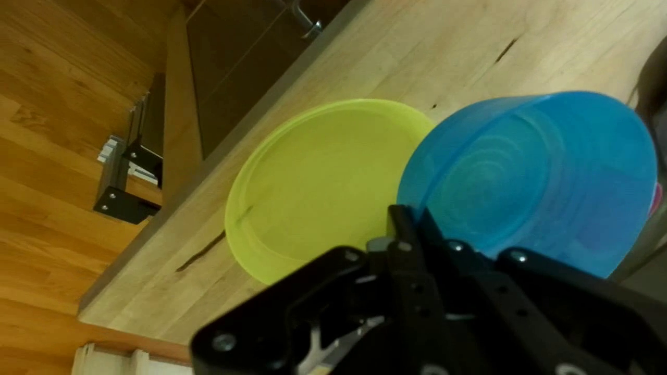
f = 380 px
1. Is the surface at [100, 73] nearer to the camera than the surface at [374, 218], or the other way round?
the surface at [374, 218]
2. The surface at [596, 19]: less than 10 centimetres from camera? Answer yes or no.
no
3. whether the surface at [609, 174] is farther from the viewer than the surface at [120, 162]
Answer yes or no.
no
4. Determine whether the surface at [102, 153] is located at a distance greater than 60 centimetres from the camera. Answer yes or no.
yes
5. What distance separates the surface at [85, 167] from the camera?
113.5 centimetres
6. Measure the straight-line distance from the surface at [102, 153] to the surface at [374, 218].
103.9 centimetres
